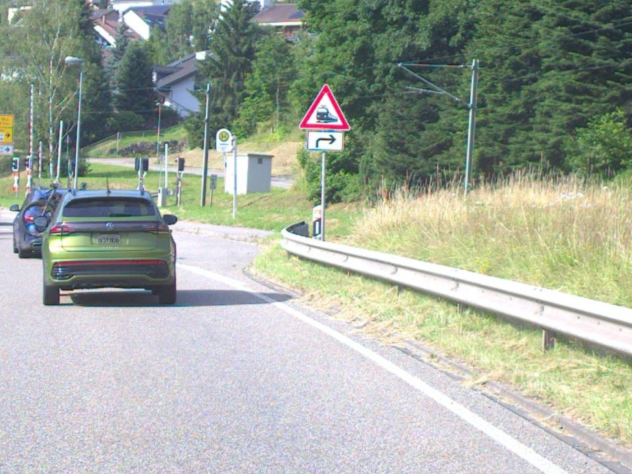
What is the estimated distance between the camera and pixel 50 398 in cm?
1584

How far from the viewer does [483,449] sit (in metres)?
13.0

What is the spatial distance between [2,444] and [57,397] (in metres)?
2.89

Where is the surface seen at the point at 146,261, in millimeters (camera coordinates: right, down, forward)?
(-2079, 298, 27177)

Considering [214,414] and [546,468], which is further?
[214,414]

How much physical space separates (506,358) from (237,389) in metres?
2.28

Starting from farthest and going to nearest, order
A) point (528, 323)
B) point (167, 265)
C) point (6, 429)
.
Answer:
point (167, 265) > point (528, 323) > point (6, 429)

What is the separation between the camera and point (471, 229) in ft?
108

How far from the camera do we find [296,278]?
109 ft

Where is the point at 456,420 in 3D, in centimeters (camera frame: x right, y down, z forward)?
(92, 120, 1465)

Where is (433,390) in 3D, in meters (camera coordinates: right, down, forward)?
(0.89, 1.15, 16.85)

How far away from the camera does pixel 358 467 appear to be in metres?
12.2

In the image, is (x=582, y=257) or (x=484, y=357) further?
(x=582, y=257)

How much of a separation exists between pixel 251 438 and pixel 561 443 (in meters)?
1.87

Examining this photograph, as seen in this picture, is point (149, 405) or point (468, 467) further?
point (149, 405)

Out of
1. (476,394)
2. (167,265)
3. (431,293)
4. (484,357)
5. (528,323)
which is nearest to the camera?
(476,394)

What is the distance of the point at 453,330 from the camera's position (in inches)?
813

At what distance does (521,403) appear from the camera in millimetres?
15615

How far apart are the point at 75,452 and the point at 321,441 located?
1542mm

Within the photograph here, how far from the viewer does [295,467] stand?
39.8 ft

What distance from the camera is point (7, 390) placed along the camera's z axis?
16.5 meters

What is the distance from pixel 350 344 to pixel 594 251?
15.8ft

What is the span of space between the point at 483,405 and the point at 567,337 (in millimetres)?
2127
